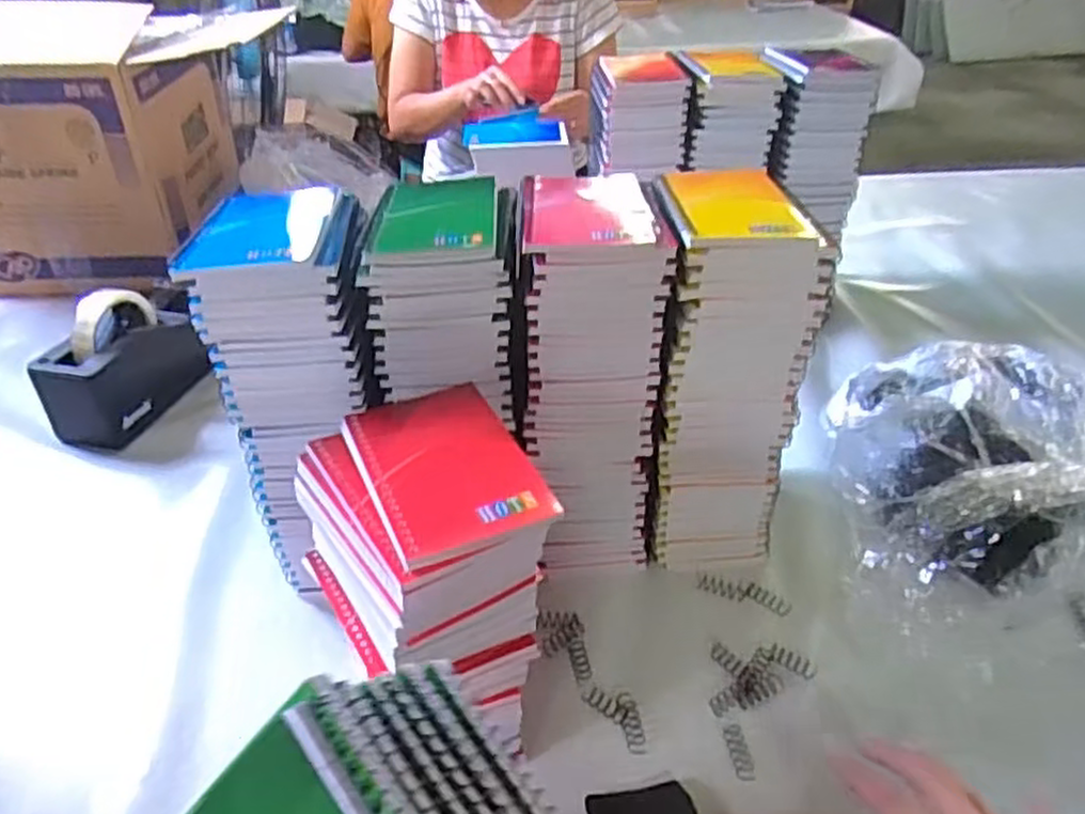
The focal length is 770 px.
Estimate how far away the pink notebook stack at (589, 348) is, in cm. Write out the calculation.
Opposite edges: (597, 176), (597, 568)
Actual size ~ 29.5 cm
Size in the image = 568 - 176 = 392 px
Depth = focal length * actual size / size in the image = 770 * 29.5 / 392 = 57.9 cm
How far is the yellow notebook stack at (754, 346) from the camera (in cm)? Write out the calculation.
Opposite edges: (746, 169), (741, 567)
Actual size ~ 30.2 cm
Size in the image = sqrt((746 - 741)**2 + (567 - 169)**2) = 398 px
Depth = focal length * actual size / size in the image = 770 * 30.2 / 398 = 58.4 cm
